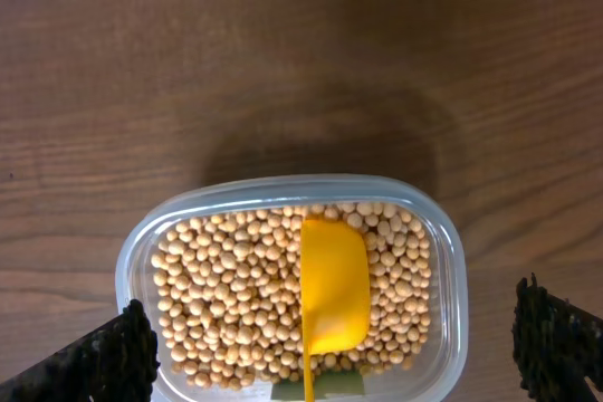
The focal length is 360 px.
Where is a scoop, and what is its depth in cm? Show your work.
Location: (334, 261)
Edges: (302, 310), (368, 308)
Span in pixels = sqrt((368 - 302)**2 + (310 - 308)**2) = 66 px
Physical span ~ 3.0 cm
Distance = focal length * physical span / span in pixels = 360 * 3.0 / 66 = 16.4 cm
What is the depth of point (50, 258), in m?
0.241
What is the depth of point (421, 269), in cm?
18.0
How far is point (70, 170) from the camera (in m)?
0.232
